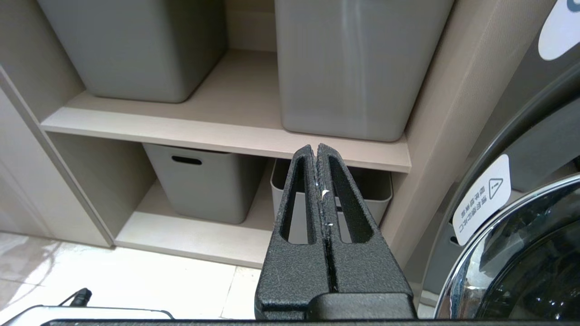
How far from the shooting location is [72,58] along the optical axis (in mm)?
578

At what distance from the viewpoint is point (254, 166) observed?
87.5cm

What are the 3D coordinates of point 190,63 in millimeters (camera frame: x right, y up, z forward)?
(-219, 220, 634)

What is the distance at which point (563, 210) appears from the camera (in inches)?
7.57

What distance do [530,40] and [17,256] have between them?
4.019ft

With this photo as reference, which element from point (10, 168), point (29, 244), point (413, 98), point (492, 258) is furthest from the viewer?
point (29, 244)

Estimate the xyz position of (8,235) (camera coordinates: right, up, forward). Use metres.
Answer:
(-0.851, -0.214, 0.866)

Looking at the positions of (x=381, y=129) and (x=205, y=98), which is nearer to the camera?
(x=381, y=129)

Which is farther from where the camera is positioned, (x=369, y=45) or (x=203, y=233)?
(x=203, y=233)

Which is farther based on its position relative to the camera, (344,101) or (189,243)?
(189,243)

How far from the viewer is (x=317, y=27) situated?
419 mm

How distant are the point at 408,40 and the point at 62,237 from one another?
1010 millimetres

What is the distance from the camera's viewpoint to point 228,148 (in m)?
0.55

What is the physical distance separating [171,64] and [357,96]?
369mm

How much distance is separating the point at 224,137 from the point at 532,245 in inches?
18.89

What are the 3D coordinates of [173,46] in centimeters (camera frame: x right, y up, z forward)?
(-22.7, 22.6, 55.7)

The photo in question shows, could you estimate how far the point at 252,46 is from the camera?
2.795 feet

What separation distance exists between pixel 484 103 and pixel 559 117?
0.17 meters

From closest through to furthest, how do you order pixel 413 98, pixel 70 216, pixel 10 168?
pixel 413 98 → pixel 10 168 → pixel 70 216

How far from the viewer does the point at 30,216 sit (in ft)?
2.56

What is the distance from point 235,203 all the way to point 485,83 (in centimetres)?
65.5

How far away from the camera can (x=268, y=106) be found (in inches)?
25.23

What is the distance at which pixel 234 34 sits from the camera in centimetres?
83.2
